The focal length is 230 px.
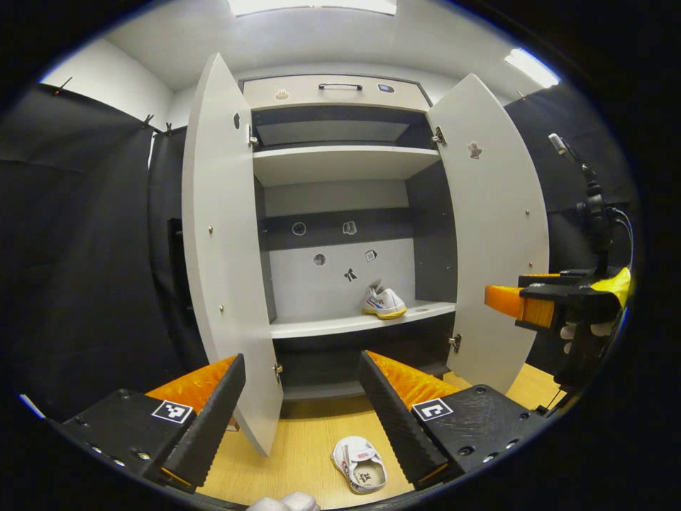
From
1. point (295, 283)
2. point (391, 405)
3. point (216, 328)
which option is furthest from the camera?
point (295, 283)

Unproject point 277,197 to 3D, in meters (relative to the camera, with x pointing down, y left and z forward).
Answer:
(-0.223, 0.207, 0.719)

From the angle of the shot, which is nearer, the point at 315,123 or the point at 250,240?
the point at 250,240

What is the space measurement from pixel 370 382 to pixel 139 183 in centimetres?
125.4

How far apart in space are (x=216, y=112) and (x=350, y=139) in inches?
23.95

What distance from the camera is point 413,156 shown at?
554mm

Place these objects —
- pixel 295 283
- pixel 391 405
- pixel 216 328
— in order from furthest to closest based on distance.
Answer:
pixel 295 283 > pixel 216 328 > pixel 391 405

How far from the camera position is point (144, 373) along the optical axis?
585 millimetres

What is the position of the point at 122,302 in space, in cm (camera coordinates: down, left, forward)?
(22.5, 89.0, 59.2)

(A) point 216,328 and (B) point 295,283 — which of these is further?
(B) point 295,283

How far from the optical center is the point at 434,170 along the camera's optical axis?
59.2 cm

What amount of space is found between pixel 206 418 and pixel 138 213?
1.151 meters

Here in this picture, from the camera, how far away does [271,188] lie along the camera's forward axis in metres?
0.713

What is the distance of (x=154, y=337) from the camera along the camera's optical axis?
726 mm

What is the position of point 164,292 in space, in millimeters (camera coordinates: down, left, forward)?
(206, 852, 856)

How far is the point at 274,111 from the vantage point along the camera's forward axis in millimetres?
470

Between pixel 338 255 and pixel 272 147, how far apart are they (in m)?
0.496

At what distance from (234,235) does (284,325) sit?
0.363m

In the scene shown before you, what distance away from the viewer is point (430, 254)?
2.276 feet

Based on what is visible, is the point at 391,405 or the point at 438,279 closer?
the point at 391,405

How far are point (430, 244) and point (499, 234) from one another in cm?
31.2

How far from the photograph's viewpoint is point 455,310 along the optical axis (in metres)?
0.535

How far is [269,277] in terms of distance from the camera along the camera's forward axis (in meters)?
0.667
